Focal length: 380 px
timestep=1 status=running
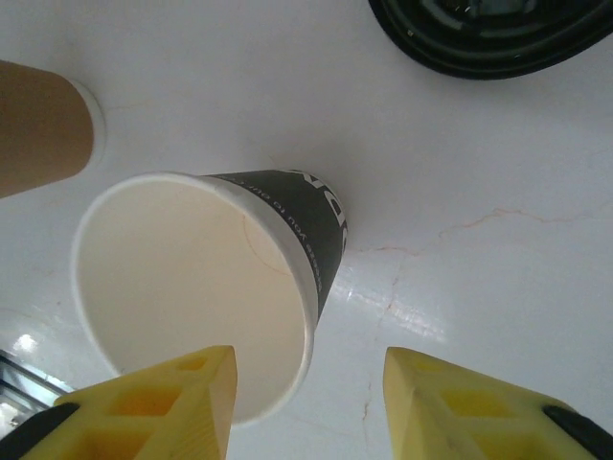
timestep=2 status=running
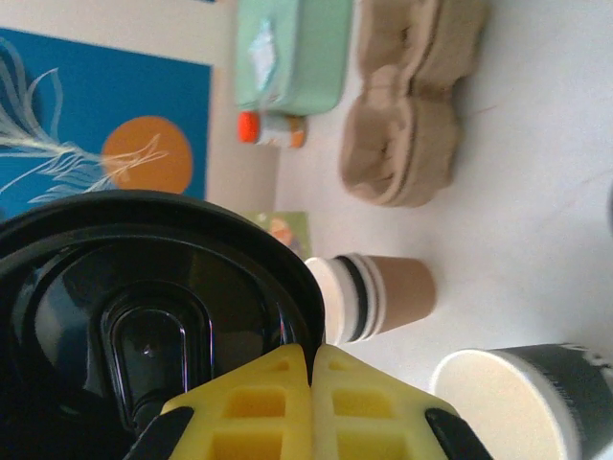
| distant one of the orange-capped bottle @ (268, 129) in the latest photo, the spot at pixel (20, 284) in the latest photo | The orange-capped bottle @ (268, 129) in the latest photo |
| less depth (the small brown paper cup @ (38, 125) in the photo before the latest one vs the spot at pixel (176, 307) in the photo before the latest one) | The spot at pixel (176, 307) in the photo before the latest one |
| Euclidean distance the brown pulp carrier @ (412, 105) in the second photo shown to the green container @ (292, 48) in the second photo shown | 10.2 inches |
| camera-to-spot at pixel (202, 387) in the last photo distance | 2.8 inches |
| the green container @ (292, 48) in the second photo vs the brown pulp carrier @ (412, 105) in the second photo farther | The green container |
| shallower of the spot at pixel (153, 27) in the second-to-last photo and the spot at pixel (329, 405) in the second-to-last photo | The spot at pixel (153, 27) in the second-to-last photo |
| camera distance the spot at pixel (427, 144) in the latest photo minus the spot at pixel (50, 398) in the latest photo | 8.6 inches |
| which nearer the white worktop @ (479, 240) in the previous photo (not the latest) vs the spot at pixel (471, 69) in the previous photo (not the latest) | The spot at pixel (471, 69) in the previous photo (not the latest) |
